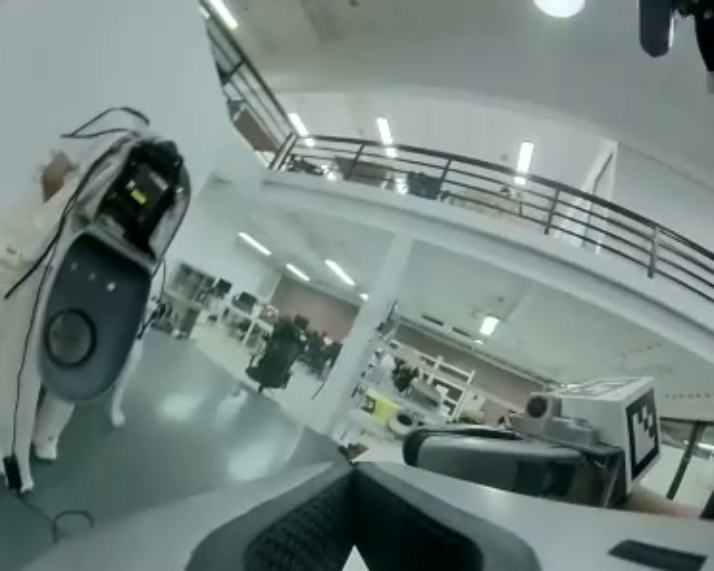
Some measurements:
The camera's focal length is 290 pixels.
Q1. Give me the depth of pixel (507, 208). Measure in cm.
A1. ~318.7 cm

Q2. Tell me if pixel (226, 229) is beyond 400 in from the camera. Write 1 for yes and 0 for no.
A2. 0

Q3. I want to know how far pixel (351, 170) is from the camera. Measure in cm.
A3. ~396.8 cm

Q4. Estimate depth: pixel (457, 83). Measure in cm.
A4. ~381.1 cm

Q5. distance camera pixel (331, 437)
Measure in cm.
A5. ~279.3 cm

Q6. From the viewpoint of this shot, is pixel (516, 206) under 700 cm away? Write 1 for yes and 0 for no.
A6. 1

